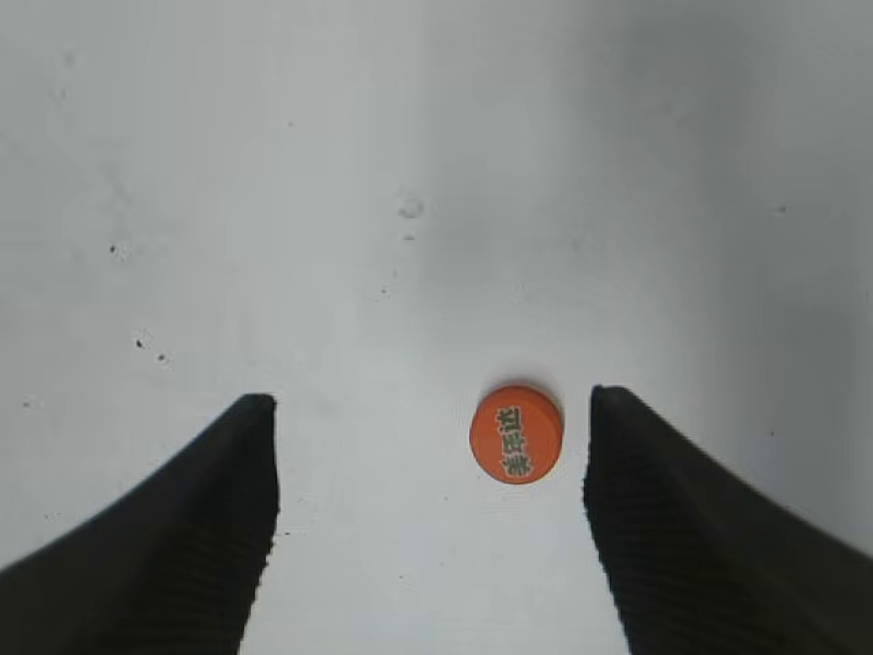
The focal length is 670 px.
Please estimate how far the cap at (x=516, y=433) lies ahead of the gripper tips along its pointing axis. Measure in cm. 6.8
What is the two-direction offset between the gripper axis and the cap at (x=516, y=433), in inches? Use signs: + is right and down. 1.0, 1.9
